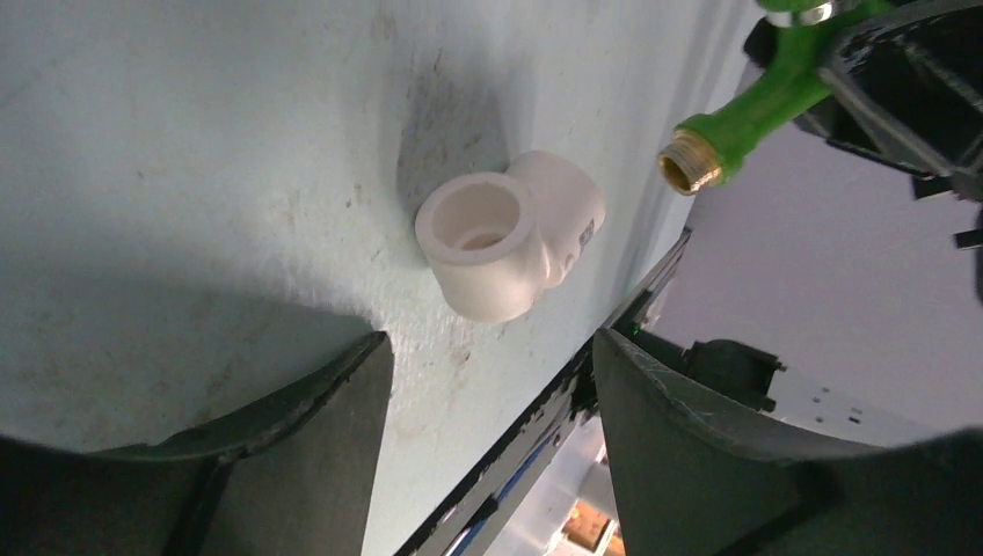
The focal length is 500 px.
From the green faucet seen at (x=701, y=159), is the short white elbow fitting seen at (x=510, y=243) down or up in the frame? down
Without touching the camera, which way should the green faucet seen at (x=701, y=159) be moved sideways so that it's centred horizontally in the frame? left
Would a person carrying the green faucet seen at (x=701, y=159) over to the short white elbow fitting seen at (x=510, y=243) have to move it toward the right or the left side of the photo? left
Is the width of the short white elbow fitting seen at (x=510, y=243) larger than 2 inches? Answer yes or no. no
